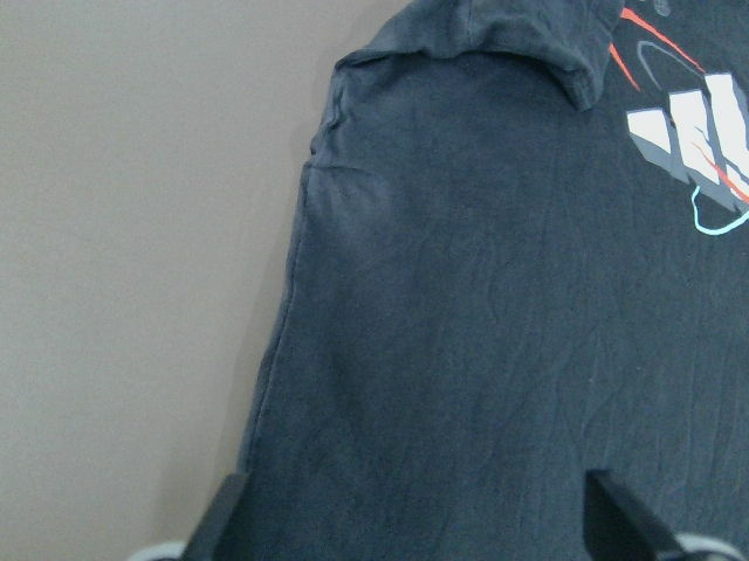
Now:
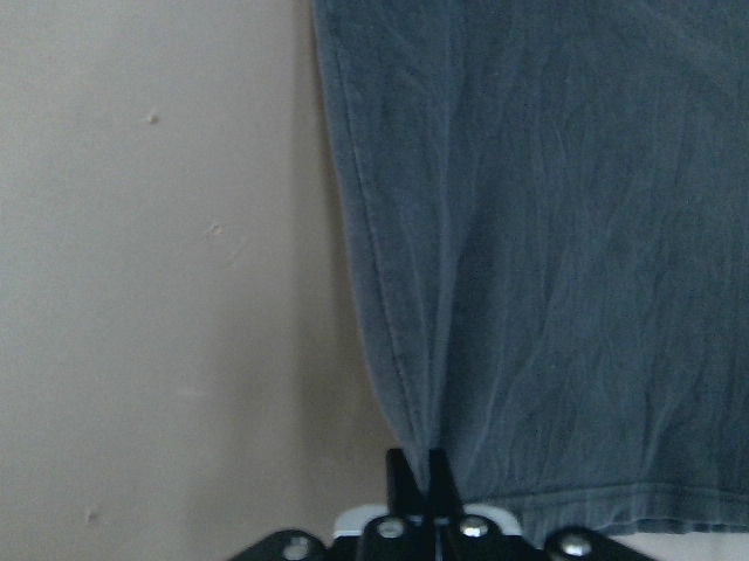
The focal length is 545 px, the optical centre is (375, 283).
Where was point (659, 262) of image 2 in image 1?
out of view
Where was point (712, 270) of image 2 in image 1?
out of view
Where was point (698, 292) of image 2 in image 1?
out of view
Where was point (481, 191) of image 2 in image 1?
out of view
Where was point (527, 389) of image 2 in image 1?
out of view
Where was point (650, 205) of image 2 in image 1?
out of view
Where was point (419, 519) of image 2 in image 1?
on the gripper
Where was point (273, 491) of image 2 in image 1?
out of view
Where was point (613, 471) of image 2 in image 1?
out of view
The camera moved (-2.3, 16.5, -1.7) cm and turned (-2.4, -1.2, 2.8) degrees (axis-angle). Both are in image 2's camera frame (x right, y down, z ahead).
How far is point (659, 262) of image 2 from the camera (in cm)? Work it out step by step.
In image 1: out of view, so can't triangulate
Depth by eye ≈ 23.1 cm
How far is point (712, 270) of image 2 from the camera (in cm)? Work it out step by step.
In image 1: out of view, so can't triangulate
Depth by eye ≈ 23.6 cm
